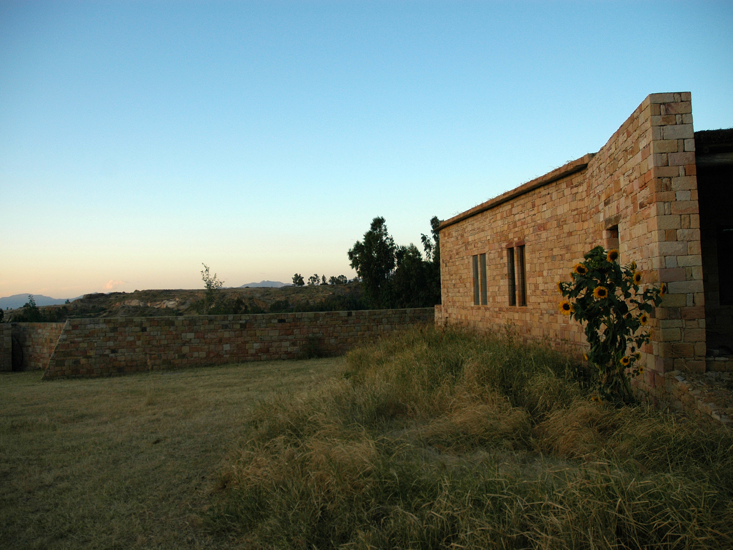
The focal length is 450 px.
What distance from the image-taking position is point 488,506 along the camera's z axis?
120 inches

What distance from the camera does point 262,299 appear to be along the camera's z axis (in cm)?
4235

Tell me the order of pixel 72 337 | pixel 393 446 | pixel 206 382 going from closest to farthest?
1. pixel 393 446
2. pixel 206 382
3. pixel 72 337

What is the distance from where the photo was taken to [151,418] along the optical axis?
295 inches

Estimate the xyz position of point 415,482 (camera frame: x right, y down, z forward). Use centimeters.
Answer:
(37, 160, 351)

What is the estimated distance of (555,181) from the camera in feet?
29.8

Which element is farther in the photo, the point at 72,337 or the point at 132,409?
the point at 72,337

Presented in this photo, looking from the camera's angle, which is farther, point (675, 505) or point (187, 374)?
point (187, 374)

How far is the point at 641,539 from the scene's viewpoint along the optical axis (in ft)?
9.00

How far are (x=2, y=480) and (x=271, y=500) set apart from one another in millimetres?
3461

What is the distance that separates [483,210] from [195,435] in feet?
29.0

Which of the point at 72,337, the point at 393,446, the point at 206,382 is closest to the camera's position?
the point at 393,446

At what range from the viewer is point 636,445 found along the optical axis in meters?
4.14

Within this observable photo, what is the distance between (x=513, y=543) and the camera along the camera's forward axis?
282 centimetres

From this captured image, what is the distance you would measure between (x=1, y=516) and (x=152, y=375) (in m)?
9.15

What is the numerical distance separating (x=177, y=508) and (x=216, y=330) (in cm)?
1050

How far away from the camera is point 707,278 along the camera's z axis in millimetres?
9318

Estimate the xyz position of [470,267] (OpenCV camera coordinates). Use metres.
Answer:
(2.95, -0.22, 12.93)

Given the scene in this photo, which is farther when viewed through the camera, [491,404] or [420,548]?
[491,404]

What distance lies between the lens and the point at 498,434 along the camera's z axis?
469 centimetres

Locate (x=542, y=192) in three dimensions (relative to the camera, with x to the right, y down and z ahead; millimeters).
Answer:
(3658, -1703, 9525)

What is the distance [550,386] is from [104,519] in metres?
5.05

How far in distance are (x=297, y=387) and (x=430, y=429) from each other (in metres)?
4.98
